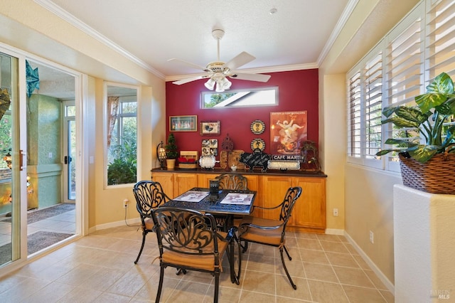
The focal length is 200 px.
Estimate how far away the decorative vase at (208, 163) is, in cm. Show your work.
Edges: (198, 161), (216, 161)
Real size ~ 31.6 cm
Size in the image = 216 - 198 = 18 px
Depth = focal length * real size / size in the image = 200 * 31.6 / 18 = 351.1 cm
